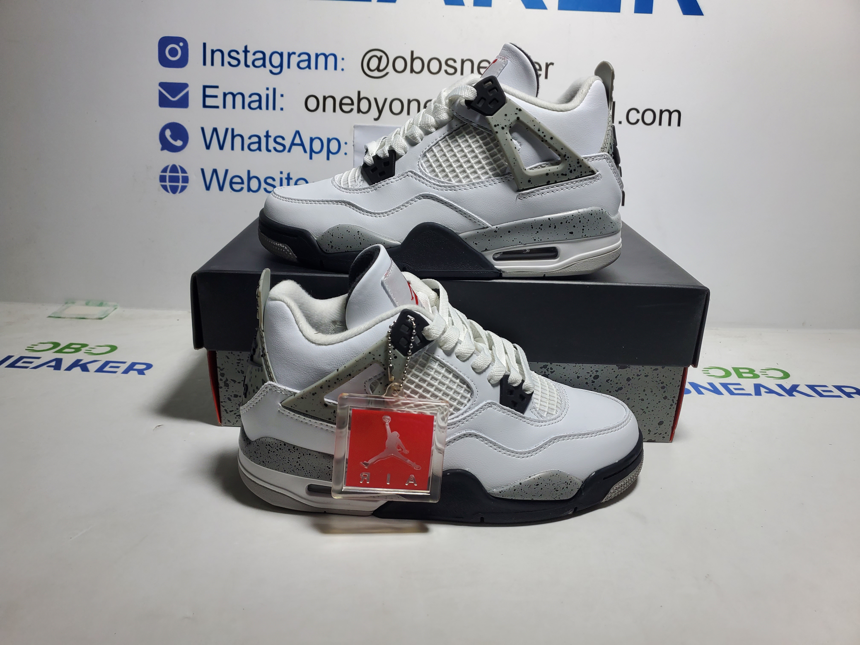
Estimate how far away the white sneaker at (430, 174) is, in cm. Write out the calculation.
Opposite edges: (271, 192), (624, 192)
Actual span parallel to the image plane ≈ 25.0 cm
Span in the image = 624 − 271 = 353 px
Focal length ≈ 650 px
Depth = focal length × actual span ÷ span in the image = 650 × 25.0 ÷ 353 = 46.0 cm
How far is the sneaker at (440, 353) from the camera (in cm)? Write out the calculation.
Opposite edges: (238, 444), (643, 444)
Actual span parallel to the image plane ≈ 25.6 cm
Span in the image = 643 − 238 = 405 px
Depth = focal length × actual span ÷ span in the image = 650 × 25.6 ÷ 405 = 41.1 cm
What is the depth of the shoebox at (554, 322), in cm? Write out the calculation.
Opposite edges: (190, 315), (704, 335)
Actual span parallel to the image plane ≈ 45.1 cm
Span in the image = √((704 − 190)² + (335 − 315)²) = 514 px
Depth = focal length × actual span ÷ span in the image = 650 × 45.1 ÷ 514 = 57.0 cm
